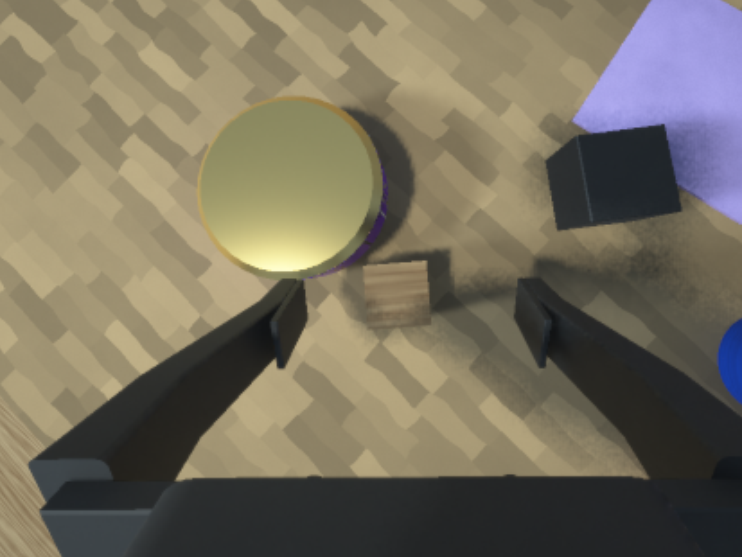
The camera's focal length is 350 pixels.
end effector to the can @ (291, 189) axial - 2 centimeters
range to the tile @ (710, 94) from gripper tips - 19 centimeters
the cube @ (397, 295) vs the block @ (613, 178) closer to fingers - the cube
